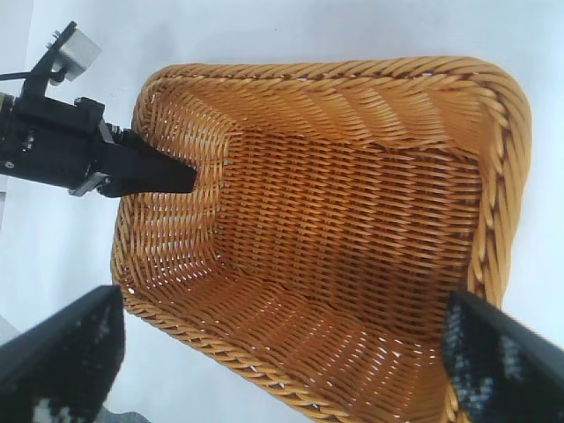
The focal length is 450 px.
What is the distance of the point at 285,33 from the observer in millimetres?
372

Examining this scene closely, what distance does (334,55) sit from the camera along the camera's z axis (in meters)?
0.343

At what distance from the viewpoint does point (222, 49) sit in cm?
41.4

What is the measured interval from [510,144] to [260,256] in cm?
22.6

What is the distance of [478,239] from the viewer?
0.609 feet

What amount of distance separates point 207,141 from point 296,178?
90mm

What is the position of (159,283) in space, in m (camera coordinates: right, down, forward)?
(-0.101, 0.066, 0.366)

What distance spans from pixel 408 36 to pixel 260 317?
0.220 meters

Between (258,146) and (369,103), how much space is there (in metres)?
0.141

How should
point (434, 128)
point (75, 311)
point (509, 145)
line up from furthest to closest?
1. point (434, 128)
2. point (509, 145)
3. point (75, 311)

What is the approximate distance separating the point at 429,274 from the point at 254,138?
18.1cm

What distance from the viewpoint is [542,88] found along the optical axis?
0.855ft

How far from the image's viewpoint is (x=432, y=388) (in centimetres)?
24.2

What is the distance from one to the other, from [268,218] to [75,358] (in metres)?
0.274

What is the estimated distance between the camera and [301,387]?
244mm

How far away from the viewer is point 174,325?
315mm

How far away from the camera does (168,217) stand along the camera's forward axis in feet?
1.235

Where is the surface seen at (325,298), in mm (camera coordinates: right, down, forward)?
(30, 70, 329)

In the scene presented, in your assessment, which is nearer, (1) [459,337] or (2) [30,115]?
(1) [459,337]

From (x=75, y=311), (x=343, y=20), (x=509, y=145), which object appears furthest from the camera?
(x=343, y=20)

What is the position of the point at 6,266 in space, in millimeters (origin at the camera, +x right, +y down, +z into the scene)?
(-383, 89, 628)

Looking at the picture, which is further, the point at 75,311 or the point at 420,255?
the point at 420,255

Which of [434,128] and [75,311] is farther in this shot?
[434,128]
